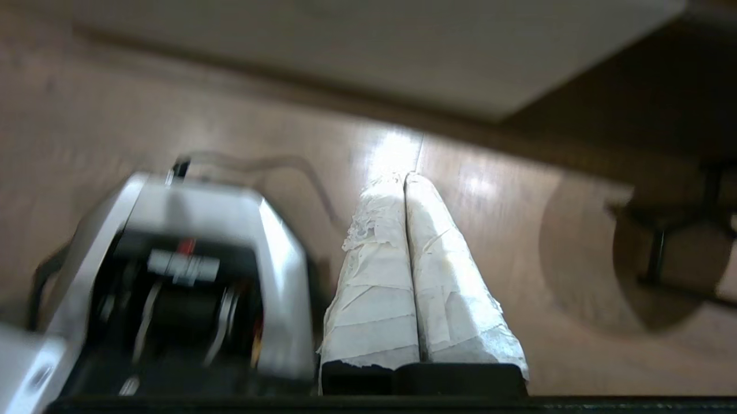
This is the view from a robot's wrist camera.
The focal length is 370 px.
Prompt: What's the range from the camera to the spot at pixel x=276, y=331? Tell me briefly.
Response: The spot at pixel x=276, y=331 sits about 69 cm away.

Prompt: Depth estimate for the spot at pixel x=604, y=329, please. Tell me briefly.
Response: 93 cm.

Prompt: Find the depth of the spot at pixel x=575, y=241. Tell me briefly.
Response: It's roughly 93 cm from the lens.

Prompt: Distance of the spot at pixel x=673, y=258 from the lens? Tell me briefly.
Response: 96 cm, roughly.

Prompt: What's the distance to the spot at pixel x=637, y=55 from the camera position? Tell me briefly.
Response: The spot at pixel x=637, y=55 sits about 93 cm away.

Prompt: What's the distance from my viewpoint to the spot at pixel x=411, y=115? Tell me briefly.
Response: Roughly 92 cm.

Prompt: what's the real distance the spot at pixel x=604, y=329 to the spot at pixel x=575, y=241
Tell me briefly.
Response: Close to 24 cm.

